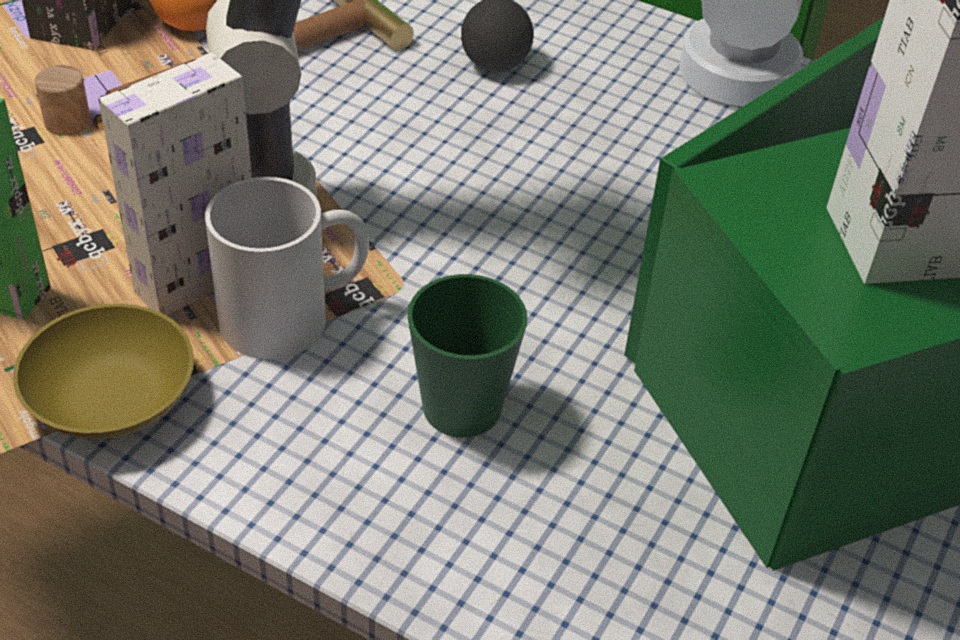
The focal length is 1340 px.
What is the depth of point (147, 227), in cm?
92.3
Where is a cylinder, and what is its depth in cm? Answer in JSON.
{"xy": [63, 100], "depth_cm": 110.6}
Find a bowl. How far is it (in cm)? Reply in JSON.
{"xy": [103, 370], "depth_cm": 94.1}
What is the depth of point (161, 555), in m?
1.801
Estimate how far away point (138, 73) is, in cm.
120.0
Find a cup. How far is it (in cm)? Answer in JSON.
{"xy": [467, 330], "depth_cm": 92.8}
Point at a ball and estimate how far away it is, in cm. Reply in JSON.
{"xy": [497, 34], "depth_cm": 118.1}
